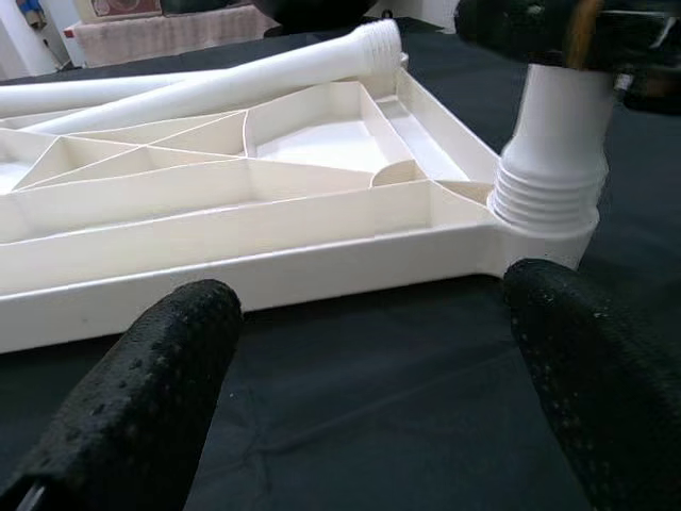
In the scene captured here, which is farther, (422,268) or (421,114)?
(421,114)

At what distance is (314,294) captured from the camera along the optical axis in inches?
8.68

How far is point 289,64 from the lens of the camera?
39.7 cm

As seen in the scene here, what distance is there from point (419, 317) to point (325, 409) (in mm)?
66

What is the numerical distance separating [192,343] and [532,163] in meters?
0.177

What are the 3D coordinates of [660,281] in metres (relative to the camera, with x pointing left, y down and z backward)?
(-0.164, 0.017, -0.216)

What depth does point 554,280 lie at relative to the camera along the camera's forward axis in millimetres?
82

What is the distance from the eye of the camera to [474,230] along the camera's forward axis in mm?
217

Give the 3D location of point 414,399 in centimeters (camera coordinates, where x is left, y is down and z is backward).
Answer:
(-3.2, 6.1, -17.6)

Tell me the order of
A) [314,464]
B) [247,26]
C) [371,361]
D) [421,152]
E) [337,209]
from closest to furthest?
[314,464] → [371,361] → [337,209] → [421,152] → [247,26]

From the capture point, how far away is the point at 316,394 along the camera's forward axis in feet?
0.595

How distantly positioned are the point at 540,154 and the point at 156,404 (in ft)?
0.616

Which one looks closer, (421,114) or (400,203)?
(400,203)

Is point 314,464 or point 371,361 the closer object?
point 314,464

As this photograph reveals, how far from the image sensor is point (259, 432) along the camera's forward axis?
169 millimetres

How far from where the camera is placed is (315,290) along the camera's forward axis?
0.719 feet

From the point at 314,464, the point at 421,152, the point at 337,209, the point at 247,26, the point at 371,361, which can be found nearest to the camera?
the point at 314,464

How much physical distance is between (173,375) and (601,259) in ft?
0.779

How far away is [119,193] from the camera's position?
0.972 feet

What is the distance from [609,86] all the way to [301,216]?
0.153 meters

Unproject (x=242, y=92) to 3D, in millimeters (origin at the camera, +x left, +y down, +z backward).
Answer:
(86, -143, -397)

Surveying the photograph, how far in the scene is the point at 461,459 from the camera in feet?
0.504

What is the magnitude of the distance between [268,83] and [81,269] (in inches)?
9.65
